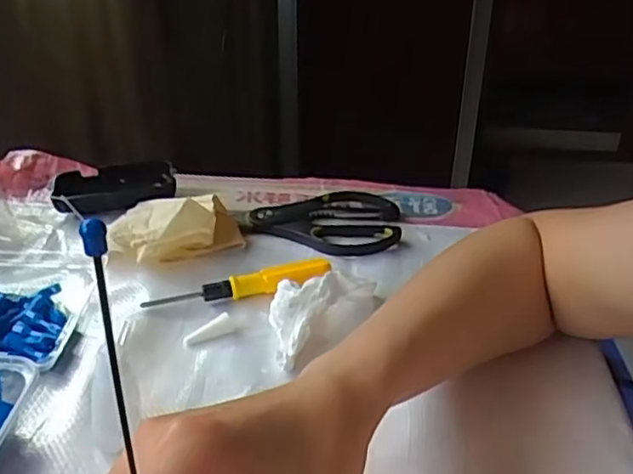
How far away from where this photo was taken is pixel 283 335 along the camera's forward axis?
0.439 metres

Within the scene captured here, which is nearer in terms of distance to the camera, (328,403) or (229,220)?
(328,403)

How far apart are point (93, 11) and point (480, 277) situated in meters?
1.303

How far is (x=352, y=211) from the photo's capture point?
1.964 ft

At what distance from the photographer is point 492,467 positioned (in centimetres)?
36.4

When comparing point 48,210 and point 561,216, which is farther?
point 48,210

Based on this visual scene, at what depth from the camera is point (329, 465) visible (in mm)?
246

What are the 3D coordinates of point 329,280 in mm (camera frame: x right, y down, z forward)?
(9, 31, 454)

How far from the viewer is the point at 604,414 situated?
396 mm

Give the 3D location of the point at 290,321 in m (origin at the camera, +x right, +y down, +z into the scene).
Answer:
(-0.018, 0.058, 0.438)

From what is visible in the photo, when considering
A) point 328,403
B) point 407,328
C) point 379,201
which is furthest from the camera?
point 379,201

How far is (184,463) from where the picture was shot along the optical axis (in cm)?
21.2

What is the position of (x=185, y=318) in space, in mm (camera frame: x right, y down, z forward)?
(-97, 60, 476)

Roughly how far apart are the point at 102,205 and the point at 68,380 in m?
0.204

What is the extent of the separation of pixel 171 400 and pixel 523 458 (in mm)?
215

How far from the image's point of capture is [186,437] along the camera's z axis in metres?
0.217

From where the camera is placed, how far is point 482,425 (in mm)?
391

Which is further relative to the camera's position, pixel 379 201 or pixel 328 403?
pixel 379 201

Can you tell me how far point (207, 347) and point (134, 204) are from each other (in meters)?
0.201

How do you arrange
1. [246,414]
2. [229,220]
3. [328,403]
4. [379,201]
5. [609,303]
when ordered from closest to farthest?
[246,414]
[328,403]
[609,303]
[229,220]
[379,201]

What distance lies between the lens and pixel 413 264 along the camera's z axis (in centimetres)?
54.1

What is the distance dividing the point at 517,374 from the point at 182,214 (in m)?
0.280

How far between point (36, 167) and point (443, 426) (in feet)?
1.638
